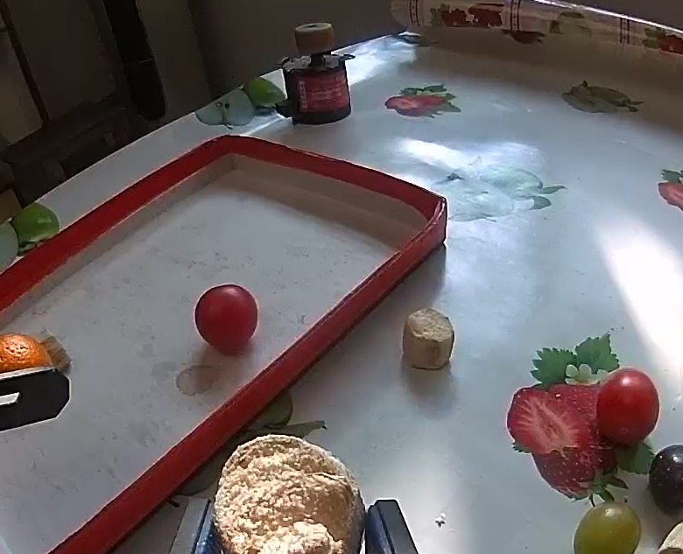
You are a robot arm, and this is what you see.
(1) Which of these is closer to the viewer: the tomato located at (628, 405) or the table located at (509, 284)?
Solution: tomato
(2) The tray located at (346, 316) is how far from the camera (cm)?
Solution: 26.0
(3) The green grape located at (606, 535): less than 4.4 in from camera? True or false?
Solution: False
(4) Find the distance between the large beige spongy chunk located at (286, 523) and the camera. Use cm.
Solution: 10.0
